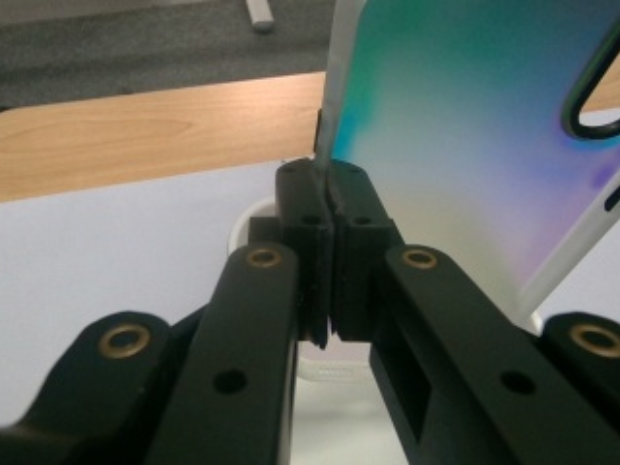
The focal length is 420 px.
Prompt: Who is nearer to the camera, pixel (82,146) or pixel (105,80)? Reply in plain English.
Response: Should be pixel (82,146).

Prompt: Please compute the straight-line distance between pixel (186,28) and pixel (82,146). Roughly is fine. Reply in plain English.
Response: roughly 122 centimeters

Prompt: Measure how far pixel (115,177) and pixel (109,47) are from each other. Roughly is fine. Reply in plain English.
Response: 119 centimeters

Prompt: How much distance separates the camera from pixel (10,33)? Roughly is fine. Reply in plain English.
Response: Somewhere near 120 centimeters.

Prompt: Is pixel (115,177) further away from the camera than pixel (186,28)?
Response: no

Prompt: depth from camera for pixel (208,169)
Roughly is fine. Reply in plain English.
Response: Maybe 29 centimeters.

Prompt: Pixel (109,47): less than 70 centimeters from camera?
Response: no

